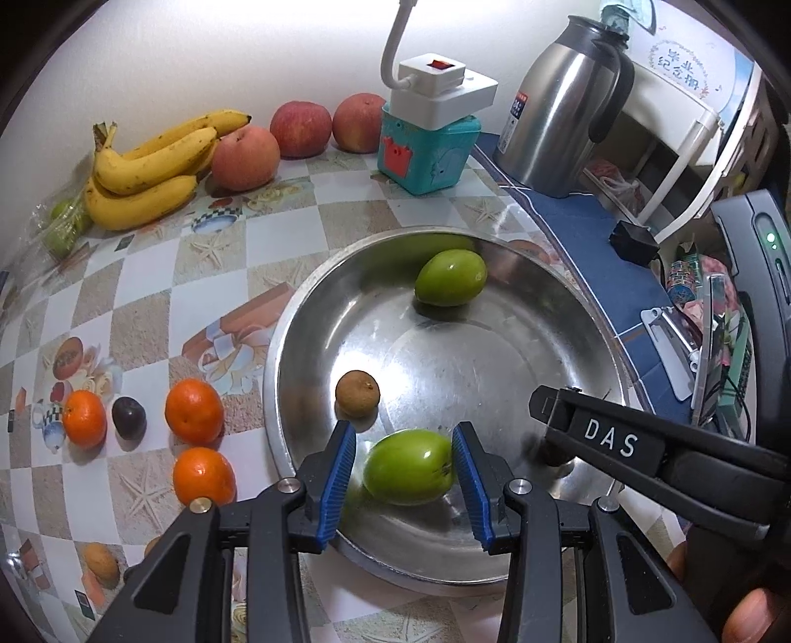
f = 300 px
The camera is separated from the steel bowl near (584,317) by 0.200 m.
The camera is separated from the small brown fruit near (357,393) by 0.156 m.
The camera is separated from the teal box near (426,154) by 0.229 m.
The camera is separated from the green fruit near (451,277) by 0.192 m.
